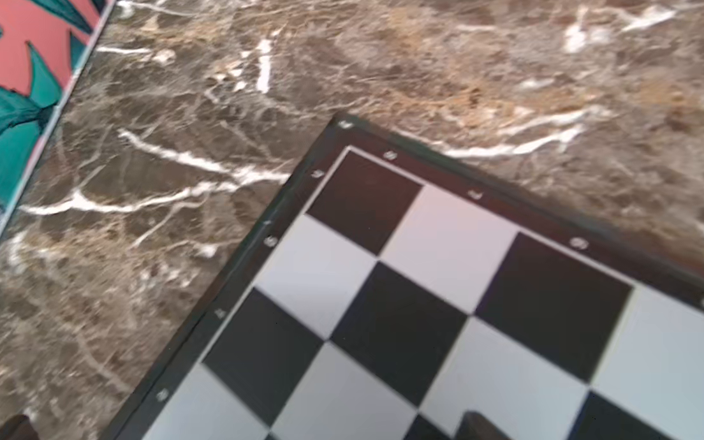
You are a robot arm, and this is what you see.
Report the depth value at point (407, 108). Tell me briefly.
About 218 millimetres.
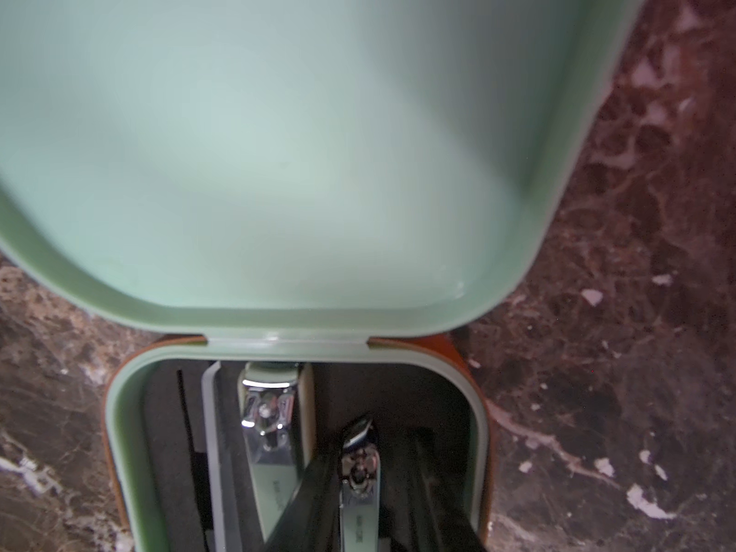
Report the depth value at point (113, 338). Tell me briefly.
About 102 millimetres.
